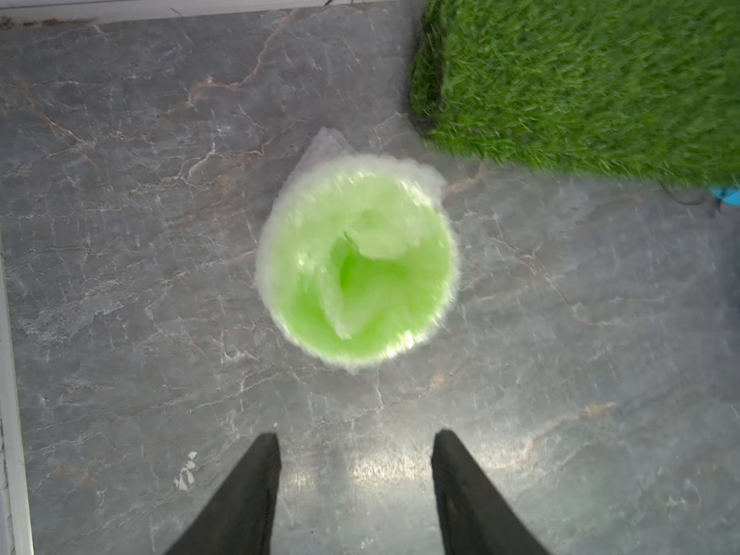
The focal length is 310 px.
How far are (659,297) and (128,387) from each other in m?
0.545

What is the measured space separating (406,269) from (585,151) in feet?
0.801

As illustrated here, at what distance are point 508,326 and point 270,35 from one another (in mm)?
363

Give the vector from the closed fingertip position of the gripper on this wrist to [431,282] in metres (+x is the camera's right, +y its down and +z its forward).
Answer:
(0.036, -0.047, 0.059)

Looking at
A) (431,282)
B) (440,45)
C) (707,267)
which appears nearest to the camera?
(431,282)

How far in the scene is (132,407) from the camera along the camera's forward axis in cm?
29.3

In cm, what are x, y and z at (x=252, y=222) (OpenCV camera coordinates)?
(-11.7, -5.1, 30.2)

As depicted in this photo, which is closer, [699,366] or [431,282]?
[431,282]

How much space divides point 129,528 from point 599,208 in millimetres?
561

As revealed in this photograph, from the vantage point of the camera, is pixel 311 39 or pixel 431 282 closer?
pixel 431 282

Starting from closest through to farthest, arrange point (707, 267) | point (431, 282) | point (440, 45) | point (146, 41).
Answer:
point (431, 282) → point (440, 45) → point (146, 41) → point (707, 267)

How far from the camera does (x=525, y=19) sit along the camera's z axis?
10.71 inches

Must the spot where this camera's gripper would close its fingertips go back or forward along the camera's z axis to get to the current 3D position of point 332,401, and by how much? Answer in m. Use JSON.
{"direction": "forward", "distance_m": 0.216}

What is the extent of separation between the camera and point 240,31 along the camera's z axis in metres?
0.298

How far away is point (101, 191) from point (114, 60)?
0.398ft

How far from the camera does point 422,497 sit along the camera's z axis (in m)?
0.322

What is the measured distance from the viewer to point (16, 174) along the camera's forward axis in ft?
0.916

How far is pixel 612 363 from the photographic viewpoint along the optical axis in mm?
338

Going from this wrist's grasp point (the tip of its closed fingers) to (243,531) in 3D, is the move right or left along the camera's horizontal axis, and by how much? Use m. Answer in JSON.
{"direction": "left", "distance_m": 0.022}

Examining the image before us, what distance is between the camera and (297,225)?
13.2cm

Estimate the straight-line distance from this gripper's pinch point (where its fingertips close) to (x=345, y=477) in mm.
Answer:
260

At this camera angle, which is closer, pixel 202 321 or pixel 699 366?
pixel 202 321

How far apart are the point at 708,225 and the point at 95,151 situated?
2.054ft

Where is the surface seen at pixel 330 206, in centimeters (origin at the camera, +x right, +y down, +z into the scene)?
(-1.7, -2.9, 13.4)

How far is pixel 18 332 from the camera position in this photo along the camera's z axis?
28.1 cm

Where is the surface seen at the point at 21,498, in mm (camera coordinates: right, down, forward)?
(-348, 206, 289)

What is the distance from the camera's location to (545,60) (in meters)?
0.277
